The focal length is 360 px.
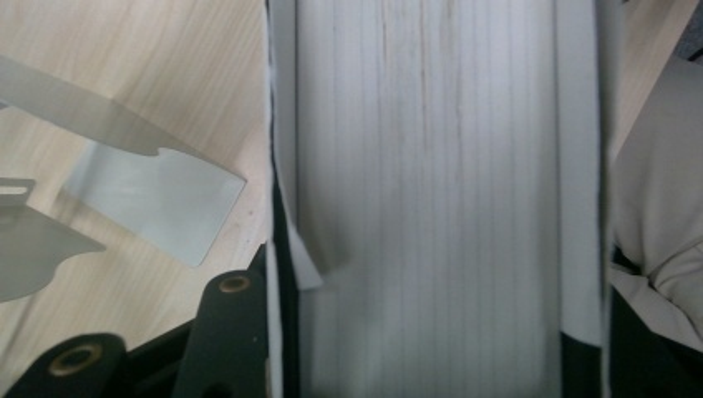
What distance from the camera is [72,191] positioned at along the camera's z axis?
29.7 centimetres

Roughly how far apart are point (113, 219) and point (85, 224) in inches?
1.00

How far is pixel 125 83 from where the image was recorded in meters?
0.30

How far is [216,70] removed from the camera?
293 millimetres

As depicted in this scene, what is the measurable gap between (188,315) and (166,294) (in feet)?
0.08

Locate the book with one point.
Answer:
(431, 191)

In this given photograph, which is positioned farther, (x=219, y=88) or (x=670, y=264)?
(x=670, y=264)

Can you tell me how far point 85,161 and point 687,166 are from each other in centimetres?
56.0

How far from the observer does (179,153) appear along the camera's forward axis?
29.2cm

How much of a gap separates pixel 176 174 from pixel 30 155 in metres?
0.13

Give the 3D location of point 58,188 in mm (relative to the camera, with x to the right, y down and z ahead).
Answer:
(-244, -8, 298)

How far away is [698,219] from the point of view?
0.35 m

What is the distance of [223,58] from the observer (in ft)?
0.96

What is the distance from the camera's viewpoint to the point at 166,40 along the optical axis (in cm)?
29.6

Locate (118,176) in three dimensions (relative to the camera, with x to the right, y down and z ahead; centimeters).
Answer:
(-19.1, -1.8, 29.4)

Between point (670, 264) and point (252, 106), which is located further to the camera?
point (670, 264)

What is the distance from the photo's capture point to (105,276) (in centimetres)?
29.4
